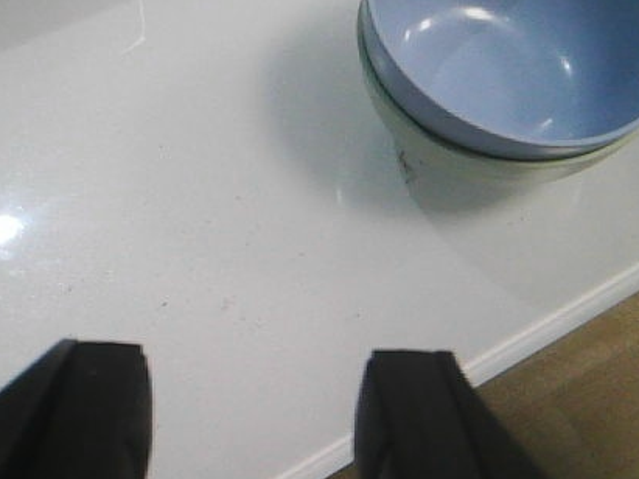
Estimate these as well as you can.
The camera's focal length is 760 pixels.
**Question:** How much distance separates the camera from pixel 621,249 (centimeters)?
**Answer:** Pixel 621,249 has a depth from the camera of 35.6 centimeters.

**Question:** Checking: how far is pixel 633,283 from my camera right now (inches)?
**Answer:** Pixel 633,283 lies at roughly 13.8 inches from the camera.

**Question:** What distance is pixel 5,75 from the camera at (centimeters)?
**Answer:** From the viewpoint of this photo, pixel 5,75 is 38.0 centimeters away.

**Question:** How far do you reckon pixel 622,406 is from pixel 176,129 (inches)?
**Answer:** As the crow flies, pixel 622,406 to pixel 176,129 is 37.5 inches.

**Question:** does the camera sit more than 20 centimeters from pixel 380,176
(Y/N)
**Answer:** Y.

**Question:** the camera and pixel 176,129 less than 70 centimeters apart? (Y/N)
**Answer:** Y.

